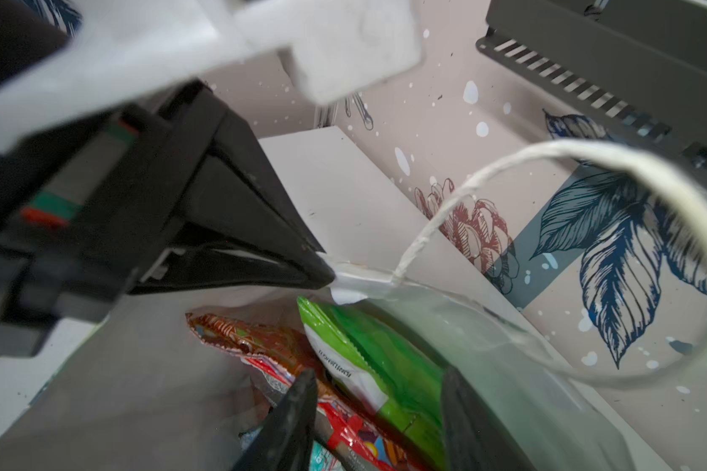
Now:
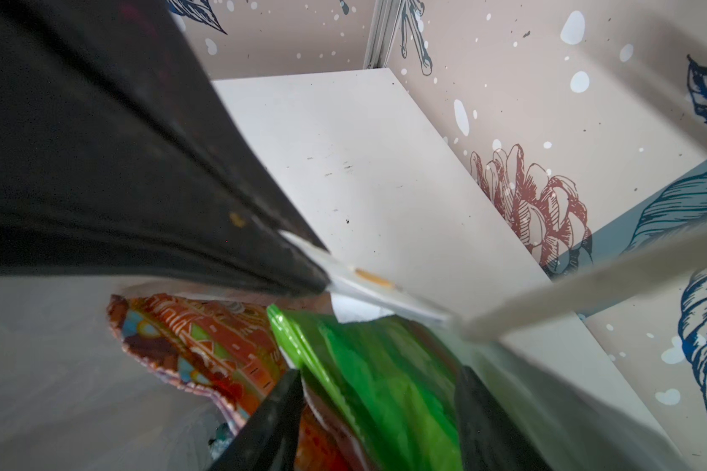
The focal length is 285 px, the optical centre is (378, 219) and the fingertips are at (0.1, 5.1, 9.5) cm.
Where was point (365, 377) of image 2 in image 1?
[358, 331]
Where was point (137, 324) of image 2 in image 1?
[202, 330]
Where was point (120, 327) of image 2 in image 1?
[196, 330]
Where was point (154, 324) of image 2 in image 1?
[211, 331]
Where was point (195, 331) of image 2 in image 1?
[239, 331]
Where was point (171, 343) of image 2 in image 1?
[225, 340]
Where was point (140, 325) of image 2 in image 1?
[204, 331]
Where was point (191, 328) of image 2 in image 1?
[236, 330]
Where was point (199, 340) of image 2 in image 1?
[243, 336]
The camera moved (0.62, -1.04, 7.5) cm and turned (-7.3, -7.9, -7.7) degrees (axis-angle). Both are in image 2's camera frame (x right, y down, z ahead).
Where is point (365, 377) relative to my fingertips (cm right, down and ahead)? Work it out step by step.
In image 1: (358, 331)
Lens distortion: small
With the camera's turn undone = (358, 331) rotated by (7.3, 7.9, 7.7) degrees = (385, 290)
Disparity in y = 290 − 377 = -87 px
Pixels from centre = 290 − 219 = 71 px
Depth = (focal length × move down − pixels from centre × move ahead) ÷ disparity = (285 × (-1.04) − 71 × 7.5) ÷ (-87) = (-296.4 − 532.5) ÷ (-87) = -828.9 ÷ (-87) = 9.5 cm
Right of the camera ≈ -0.5 cm
Down from the camera ≈ 4.9 cm
From the fingertips = (right, down, depth) − fingertips = (-0.5, 4.9, 9.5) − (0.1, 5.1, 9.5) = (-0.6, -0.2, 0.0) cm
Between the fingers? yes
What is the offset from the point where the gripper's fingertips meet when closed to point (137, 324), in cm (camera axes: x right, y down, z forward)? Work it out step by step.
In image 1: (202, 330)
Lens distortion: small
With the camera's turn undone = (202, 330) rotated by (7.3, 7.9, 7.7) degrees = (248, 265)
Disparity in x = 248 − 137 = 111 px
Pixels from centre = 248 − 378 = -130 px
Depth = (focal length × move right − pixels from centre × move ahead) ÷ disparity = (285 × 0.62 − (-130) × 7.5) ÷ 111 = (176.7 − (-975)) ÷ 111 = 1151.7 ÷ 111 = 10.4 cm
Right of the camera ≈ -8.9 cm
Down from the camera ≈ 3.6 cm
From the fingertips = (right, down, depth) − fingertips = (-8.9, 3.6, 10.4) − (0.1, 5.1, 9.5) = (-9.0, -1.5, 0.9) cm
Between the fingers? no
